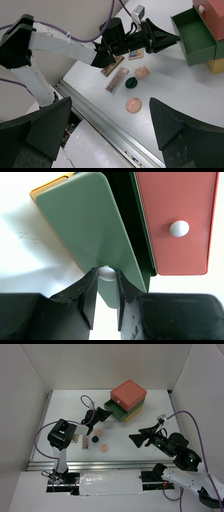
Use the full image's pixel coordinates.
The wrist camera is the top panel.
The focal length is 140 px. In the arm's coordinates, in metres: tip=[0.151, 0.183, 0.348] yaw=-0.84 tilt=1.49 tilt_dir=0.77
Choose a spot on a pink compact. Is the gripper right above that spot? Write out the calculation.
Pink compact: at (133, 105)
Going straight down, the gripper lands at: (168, 148)
Error right in the image ≈ -0.090 m
Error up in the image ≈ 0.153 m
Image right, in the arm's axes = (cos(yaw), sin(yaw)) = (cos(-0.84), sin(-0.84)) = (0.667, -0.745)
Image up, in the arm's axes = (-sin(yaw), cos(yaw)) = (0.745, 0.667)
Move = error right × image right + error up × image up = -0.090 × (0.667, -0.745) + 0.153 × (0.745, 0.667) = (0.054, 0.169) m
New position = tip + move = (0.151, 0.183) + (0.054, 0.169) = (0.205, 0.352) m
Distance to move = √(0.054² + 0.169²) = 0.177 m
Lined up (within 0.02 m)? 0.177 ≥ 0.02, so no
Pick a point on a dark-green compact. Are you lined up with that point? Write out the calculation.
Dark-green compact: at (131, 82)
Going straight down, the gripper lands at: (168, 148)
Error right in the image ≈ -0.090 m
Error up in the image ≈ 0.253 m
Image right, in the arm's axes = (cos(yaw), sin(yaw)) = (cos(-0.84), sin(-0.84)) = (0.667, -0.745)
Image up, in the arm's axes = (-sin(yaw), cos(yaw)) = (0.745, 0.667)
Move = error right × image right + error up × image up = -0.090 × (0.667, -0.745) + 0.253 × (0.745, 0.667) = (0.128, 0.236) m
New position = tip + move = (0.151, 0.183) + (0.128, 0.236) = (0.279, 0.419) m
Distance to move = √(0.128² + 0.236²) = 0.268 m
Lined up (within 0.02 m)? 0.268 ≥ 0.02, so no
